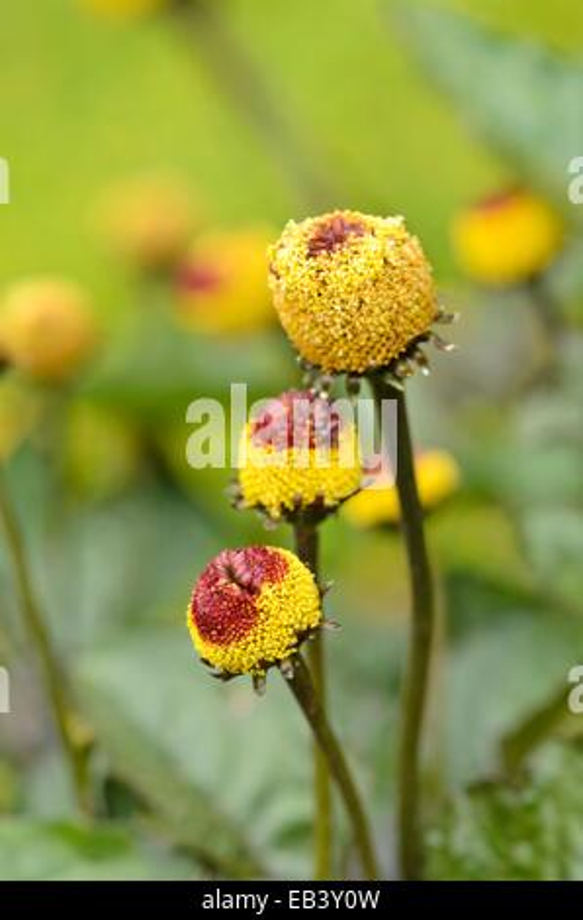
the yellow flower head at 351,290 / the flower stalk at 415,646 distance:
43 millimeters
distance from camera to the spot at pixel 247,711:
335 millimeters
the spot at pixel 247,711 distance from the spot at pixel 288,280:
91 millimeters
